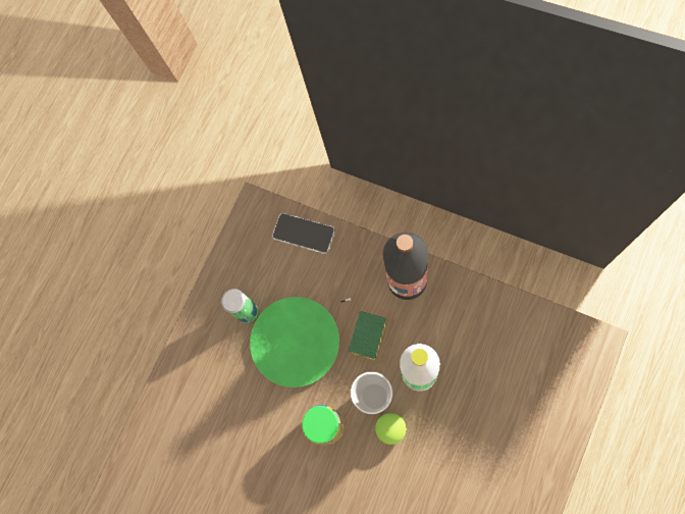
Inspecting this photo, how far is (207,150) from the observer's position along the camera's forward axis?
2.466 metres

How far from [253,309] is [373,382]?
0.312 meters

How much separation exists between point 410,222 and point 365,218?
0.152 m

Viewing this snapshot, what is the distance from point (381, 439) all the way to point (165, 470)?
491 mm

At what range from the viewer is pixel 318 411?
1.411m

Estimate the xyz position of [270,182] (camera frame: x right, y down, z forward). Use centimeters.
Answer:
(-25.4, -26.5, 240.6)

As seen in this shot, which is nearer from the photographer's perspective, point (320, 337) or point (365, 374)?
point (365, 374)

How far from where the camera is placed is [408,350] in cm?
132.6

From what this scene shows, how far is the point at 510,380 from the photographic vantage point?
4.871ft

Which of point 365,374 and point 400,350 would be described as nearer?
point 365,374

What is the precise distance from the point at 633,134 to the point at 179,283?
4.978 feet

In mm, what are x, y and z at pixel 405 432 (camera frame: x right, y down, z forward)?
(131, 369, 1443)

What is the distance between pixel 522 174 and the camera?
1806 millimetres

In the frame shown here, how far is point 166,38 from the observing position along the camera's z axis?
2.364 m

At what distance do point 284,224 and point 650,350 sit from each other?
1238mm

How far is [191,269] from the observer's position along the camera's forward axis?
2351 mm

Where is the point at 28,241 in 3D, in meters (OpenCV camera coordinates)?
(-1.150, -0.058, 2.448)

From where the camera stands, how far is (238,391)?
1539 millimetres

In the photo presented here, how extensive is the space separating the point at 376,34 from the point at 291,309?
632 millimetres

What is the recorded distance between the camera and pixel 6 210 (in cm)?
249.0
